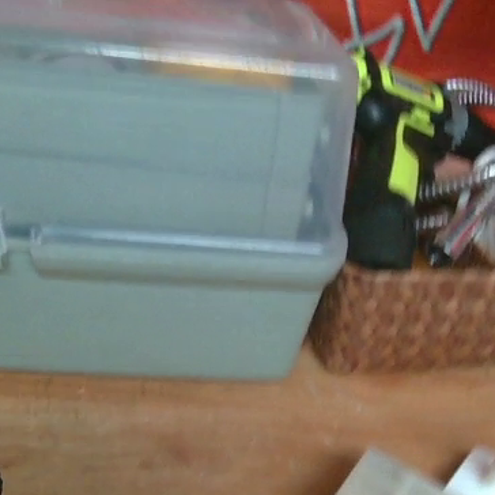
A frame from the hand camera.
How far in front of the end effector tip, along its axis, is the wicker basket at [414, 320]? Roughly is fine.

Measured along the approach axis, the fingertips are short of the wicker basket at [414, 320] by 233 millimetres.

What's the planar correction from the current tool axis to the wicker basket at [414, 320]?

The in-plane displacement from the gripper axis to the wicker basket at [414, 320] amounts to 108 millimetres right and 106 millimetres down.

